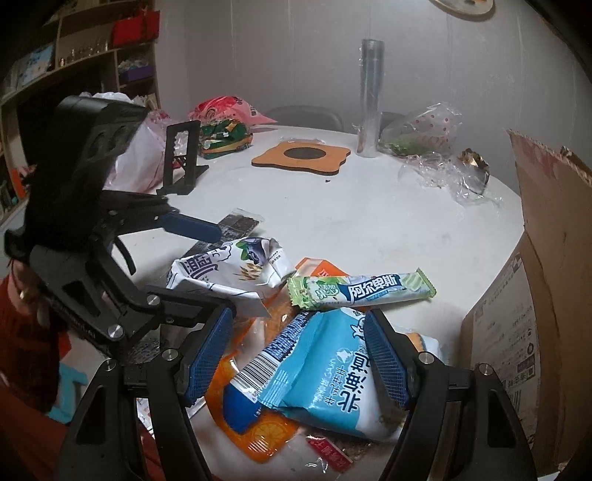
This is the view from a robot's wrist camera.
Range to the point at x=355, y=136? [inches] Digits only. 26.2
How far off is the point at x=294, y=367 from whoever took this picture? [inches] Digits only. 4.8
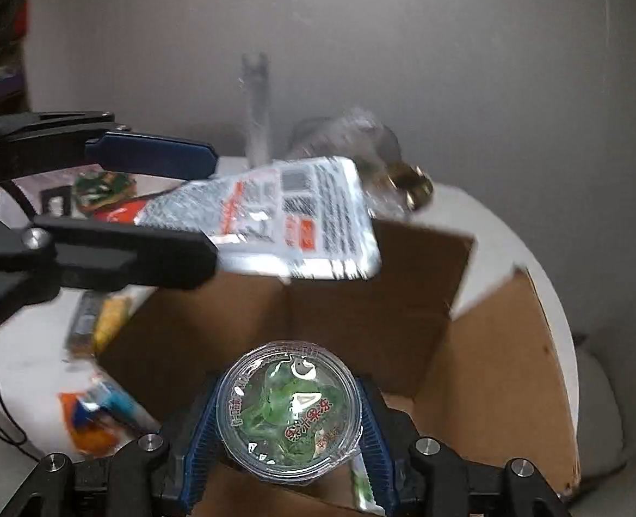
Range to the point at x=457, y=135? [inches] Digits only. 43.0
How far off is the point at x=191, y=372 from whoever took this picture? [inches] Digits only. 6.6
